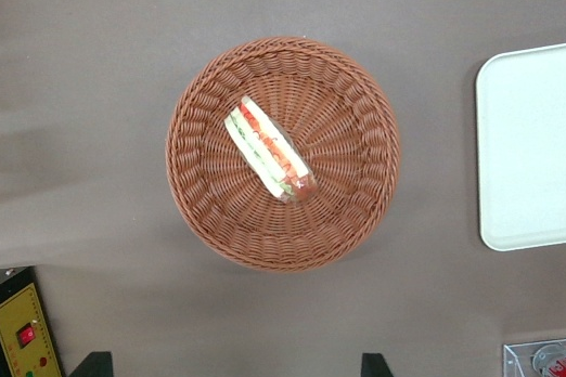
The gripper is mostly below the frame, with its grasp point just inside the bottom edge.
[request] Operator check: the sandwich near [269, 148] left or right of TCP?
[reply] Right.
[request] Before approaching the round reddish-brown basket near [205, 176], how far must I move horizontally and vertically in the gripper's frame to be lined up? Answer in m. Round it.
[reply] Left: 0.08 m, then up: 0.05 m.
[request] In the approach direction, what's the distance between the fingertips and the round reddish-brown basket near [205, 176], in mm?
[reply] Roughly 429 mm.
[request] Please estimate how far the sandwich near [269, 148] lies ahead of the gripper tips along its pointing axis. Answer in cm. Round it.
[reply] Roughly 34 cm.
